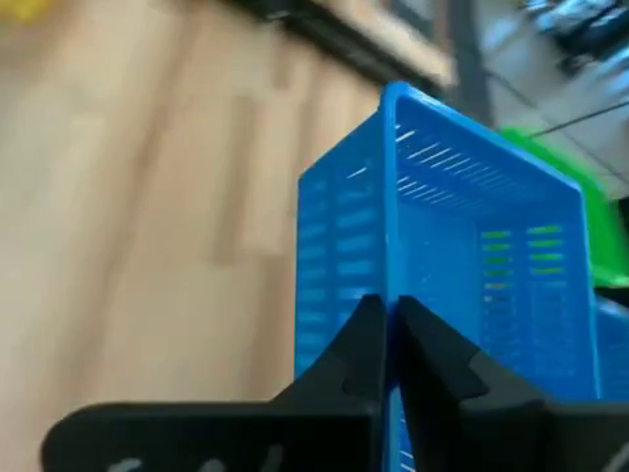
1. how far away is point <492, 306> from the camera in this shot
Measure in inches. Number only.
8.3
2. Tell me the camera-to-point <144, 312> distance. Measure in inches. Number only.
13.1
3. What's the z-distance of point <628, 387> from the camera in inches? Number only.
11.5
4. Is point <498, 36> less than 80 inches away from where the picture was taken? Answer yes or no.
No.
